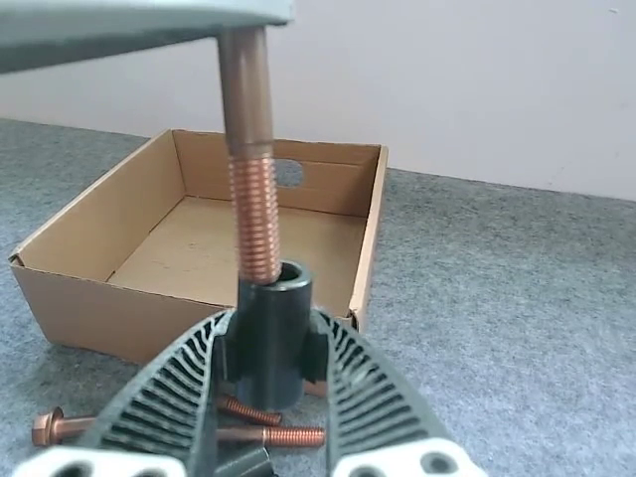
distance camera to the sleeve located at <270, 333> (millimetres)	106
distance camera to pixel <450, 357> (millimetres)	262
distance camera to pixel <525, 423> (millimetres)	230
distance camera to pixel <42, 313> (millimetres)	246
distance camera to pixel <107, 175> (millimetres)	297
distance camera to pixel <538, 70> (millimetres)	371
